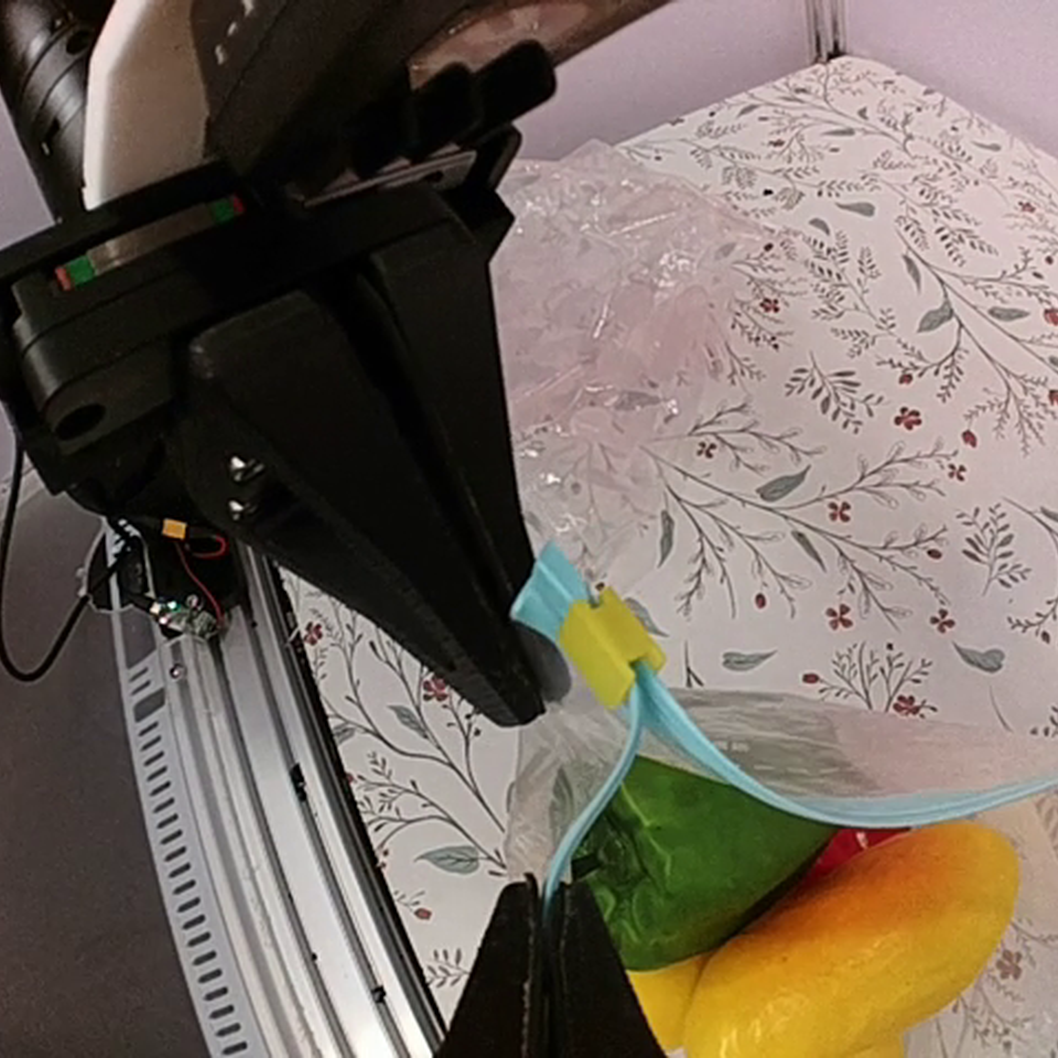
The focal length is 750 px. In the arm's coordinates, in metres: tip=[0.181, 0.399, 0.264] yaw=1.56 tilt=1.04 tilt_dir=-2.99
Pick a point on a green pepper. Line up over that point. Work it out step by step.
Green pepper: pixel (682, 858)
Spot straight below the gripper: (647, 931)
Error right in the image: about 0.011 m
Error up in the image: about 0.017 m
Image right, in the arm's axes = (cos(yaw), sin(yaw)) = (cos(1.56), sin(1.56)) = (0.011, 1.000)
Image up, in the arm's axes = (-sin(yaw), cos(yaw)) = (-1.000, 0.011)
Move = error right * image right + error up * image up = 0.011 * (0.011, 1.000) + 0.017 * (-1.000, 0.011) = (-0.017, 0.011) m
New position = tip + move = (0.181, 0.399) + (-0.017, 0.011) = (0.164, 0.410) m
Distance to move = sqrt((-0.017)^2 + 0.011^2) = 0.02025 m
Lined up before the move (within 0.02 m)? 0.02025 >= 0.02, so no
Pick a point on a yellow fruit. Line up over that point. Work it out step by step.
Yellow fruit: pixel (873, 946)
Spot straight below the gripper: (647, 931)
Error right in the image: about 0.058 m
Error up in the image: about -0.012 m
Image right, in the arm's axes = (cos(yaw), sin(yaw)) = (cos(1.56), sin(1.56)) = (0.011, 1.000)
Image up, in the arm's axes = (-sin(yaw), cos(yaw)) = (-1.000, 0.011)
Move = error right * image right + error up * image up = 0.058 * (0.011, 1.000) + (-0.012) * (-1.000, 0.011) = (0.013, 0.058) m
New position = tip + move = (0.181, 0.399) + (0.013, 0.058) = (0.194, 0.457) m
Distance to move = sqrt(0.013^2 + 0.058^2) = 0.059 m
Lined up before the move (within 0.02 m)? 0.059 >= 0.02, so no
